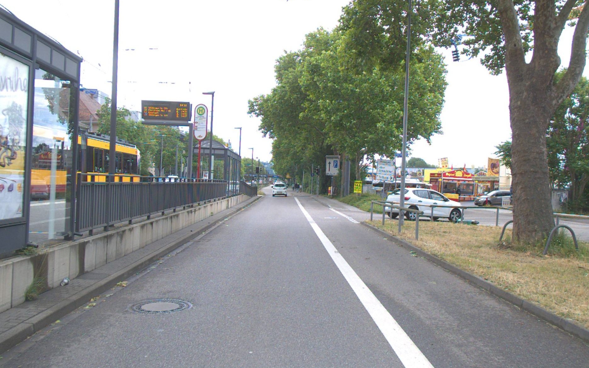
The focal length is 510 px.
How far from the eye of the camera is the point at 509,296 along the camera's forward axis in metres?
6.94

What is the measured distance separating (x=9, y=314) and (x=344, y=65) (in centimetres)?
1489

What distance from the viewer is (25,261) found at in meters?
5.82

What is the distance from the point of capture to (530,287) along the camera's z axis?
282 inches

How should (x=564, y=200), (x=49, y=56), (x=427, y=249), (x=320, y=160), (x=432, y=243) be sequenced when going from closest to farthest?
(x=49, y=56) → (x=427, y=249) → (x=432, y=243) → (x=564, y=200) → (x=320, y=160)

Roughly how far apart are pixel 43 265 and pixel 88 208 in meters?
2.00

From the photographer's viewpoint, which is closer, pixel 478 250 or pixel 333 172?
pixel 478 250

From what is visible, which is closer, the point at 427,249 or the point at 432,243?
the point at 427,249

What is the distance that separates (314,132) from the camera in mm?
59821

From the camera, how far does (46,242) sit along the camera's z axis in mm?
7187

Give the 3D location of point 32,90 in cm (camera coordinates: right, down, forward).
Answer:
(-315, -108, 612)

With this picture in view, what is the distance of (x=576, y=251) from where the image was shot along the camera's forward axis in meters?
11.0

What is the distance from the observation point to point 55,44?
6.67 m

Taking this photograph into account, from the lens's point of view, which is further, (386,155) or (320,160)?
(320,160)

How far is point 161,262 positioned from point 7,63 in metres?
4.91

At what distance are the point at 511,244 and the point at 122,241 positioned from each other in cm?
873

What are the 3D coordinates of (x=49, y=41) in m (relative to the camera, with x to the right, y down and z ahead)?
(-3.08, -1.71, 6.39)

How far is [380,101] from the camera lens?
37487 millimetres

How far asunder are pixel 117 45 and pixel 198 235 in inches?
260

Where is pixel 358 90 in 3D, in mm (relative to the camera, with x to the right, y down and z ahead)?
(4340, -6045, 34589)

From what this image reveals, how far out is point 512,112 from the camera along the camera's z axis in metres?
12.9

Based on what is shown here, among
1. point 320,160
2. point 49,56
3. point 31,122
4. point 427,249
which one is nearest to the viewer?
point 31,122

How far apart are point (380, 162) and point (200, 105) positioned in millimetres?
17971
